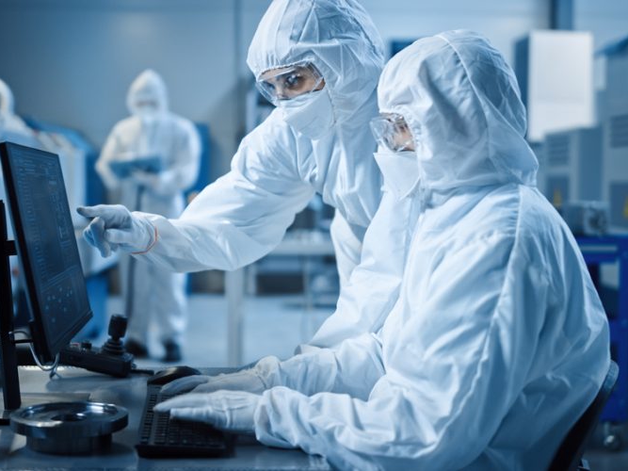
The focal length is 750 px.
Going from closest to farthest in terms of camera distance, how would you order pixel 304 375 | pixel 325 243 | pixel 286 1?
1. pixel 304 375
2. pixel 286 1
3. pixel 325 243

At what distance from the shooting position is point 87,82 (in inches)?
245

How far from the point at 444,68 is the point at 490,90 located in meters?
0.07

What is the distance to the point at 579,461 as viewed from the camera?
1.03 metres

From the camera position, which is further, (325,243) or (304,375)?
(325,243)

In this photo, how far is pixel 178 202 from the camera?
4318 mm

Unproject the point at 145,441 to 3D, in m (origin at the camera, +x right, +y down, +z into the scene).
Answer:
(-0.22, 0.26, 0.95)

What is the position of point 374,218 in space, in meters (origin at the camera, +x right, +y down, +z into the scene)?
(0.12, -0.03, 1.49)

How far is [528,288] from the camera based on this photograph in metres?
0.94

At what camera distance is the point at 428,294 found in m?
0.98

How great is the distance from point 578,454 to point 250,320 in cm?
427

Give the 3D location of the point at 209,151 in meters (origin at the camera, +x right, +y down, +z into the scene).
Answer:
(-0.88, -0.71, 6.30)

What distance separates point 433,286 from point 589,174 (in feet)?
11.0

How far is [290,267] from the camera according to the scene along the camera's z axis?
20.3 ft

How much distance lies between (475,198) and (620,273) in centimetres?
196

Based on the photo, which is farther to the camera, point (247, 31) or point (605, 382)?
point (247, 31)

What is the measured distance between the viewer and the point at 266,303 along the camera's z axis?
19.4 feet

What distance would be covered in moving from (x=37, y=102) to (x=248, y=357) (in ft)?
11.2

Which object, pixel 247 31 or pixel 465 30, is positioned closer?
pixel 465 30

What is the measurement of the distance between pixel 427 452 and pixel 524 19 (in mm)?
6150

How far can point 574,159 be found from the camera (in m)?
4.05

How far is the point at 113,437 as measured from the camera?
100 cm

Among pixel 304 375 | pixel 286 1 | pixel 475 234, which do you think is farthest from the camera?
pixel 286 1
